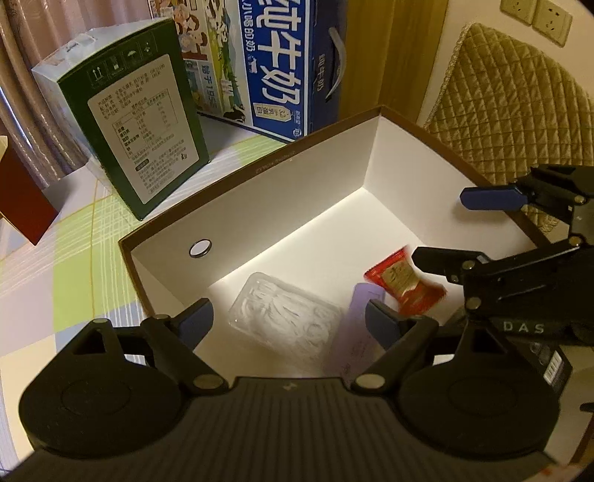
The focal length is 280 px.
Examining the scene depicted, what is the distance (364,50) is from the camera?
0.456 m

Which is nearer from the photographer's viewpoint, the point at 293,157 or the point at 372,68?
the point at 293,157

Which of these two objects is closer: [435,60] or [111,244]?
[111,244]

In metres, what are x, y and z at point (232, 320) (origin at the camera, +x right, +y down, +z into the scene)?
(-0.048, 0.070, 0.217)

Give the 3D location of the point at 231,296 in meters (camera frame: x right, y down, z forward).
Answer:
(-0.055, 0.057, 0.252)

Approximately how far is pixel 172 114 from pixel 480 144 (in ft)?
2.045

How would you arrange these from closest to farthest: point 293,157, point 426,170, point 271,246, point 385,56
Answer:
point 293,157 → point 426,170 → point 271,246 → point 385,56

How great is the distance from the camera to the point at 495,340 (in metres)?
0.068

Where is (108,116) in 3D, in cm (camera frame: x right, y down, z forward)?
(-16.6, -10.9, 19.6)

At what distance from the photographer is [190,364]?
0.067 meters

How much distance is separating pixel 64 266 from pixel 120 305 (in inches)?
4.67

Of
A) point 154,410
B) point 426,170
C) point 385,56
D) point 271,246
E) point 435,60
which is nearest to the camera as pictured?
point 154,410

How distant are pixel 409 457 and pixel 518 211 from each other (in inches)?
8.40

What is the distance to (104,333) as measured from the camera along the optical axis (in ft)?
0.244

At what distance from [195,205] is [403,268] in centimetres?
18.7

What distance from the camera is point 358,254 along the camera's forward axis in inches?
10.82

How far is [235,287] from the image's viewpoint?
0.840 ft

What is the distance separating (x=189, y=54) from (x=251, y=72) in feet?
0.384

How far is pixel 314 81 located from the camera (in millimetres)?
270

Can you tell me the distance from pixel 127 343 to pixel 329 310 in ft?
0.568

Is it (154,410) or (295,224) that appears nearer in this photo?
(154,410)

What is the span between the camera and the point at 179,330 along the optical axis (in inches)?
3.92

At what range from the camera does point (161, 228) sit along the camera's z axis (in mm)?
166
